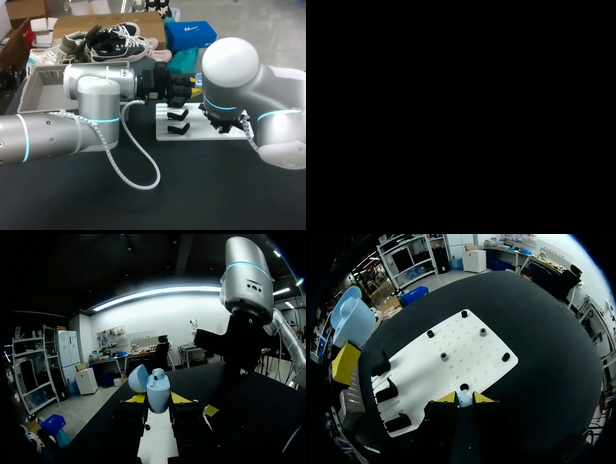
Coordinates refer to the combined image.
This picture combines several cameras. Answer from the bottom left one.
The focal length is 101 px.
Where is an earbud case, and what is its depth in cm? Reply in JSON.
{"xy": [157, 392], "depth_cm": 9.0}
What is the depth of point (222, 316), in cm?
283.5
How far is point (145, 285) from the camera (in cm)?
250.1
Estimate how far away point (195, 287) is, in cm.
236.9
